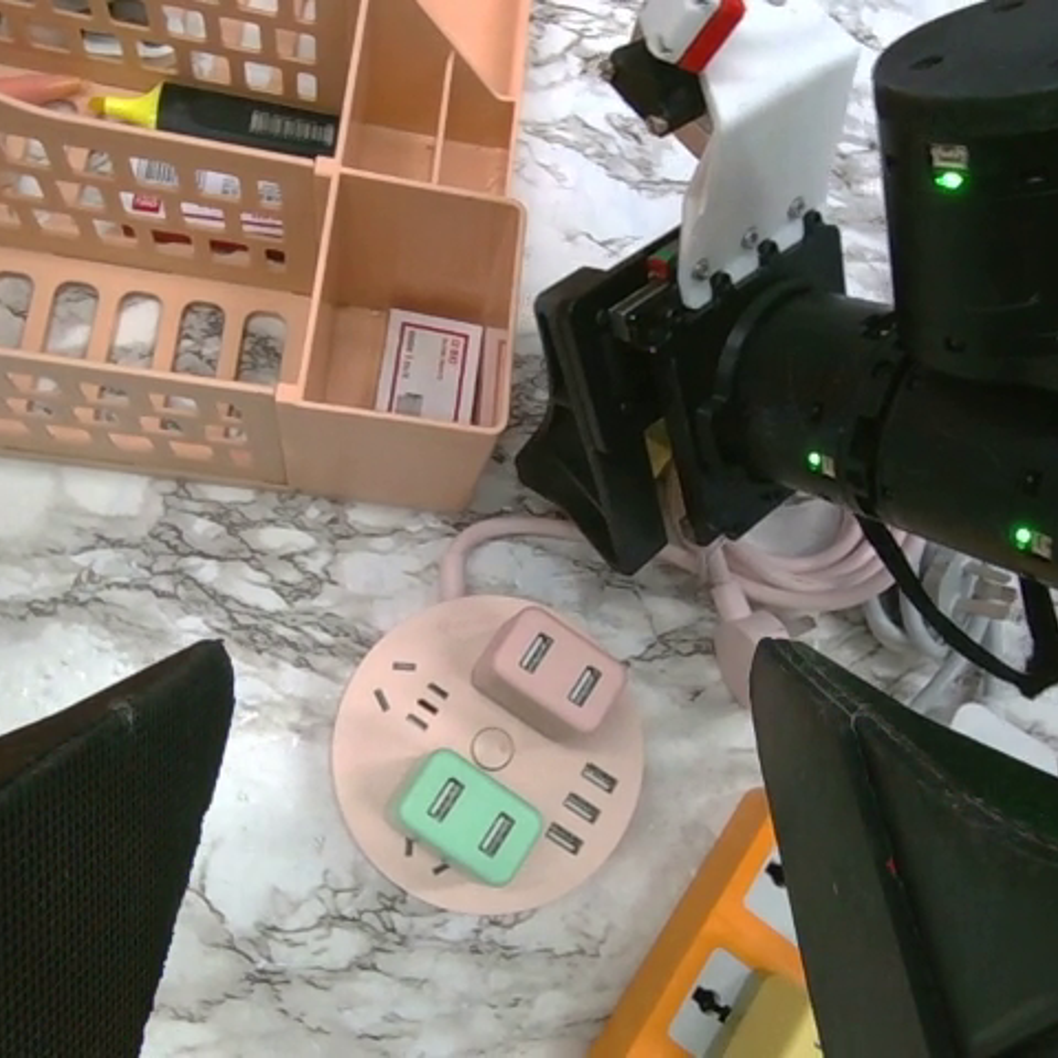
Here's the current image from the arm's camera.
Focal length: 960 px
Claim one: the green charger sits left of the orange power strip. Claim two: the green charger sits right of the orange power strip. Which claim is false, the second claim or the first claim? -> The second claim
If a detector's box for the orange power strip landed squarely on the green charger, is the box displaced to the right or left of where it belongs? -> Left
